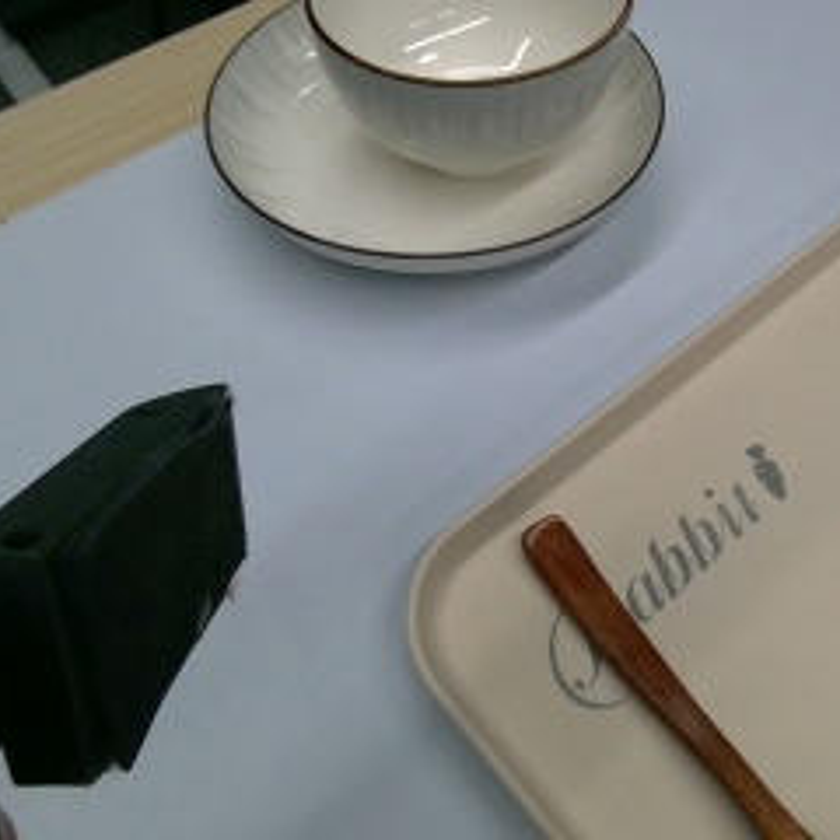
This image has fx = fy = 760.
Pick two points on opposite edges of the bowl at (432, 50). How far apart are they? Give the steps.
Actual size ≈ 9.1 cm
Edge pixels: (337, 89), (603, 89)
Size in pixels = 603 - 337 = 266 px
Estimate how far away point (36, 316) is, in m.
0.282
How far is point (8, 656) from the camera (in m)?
0.064
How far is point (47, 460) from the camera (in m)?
0.250
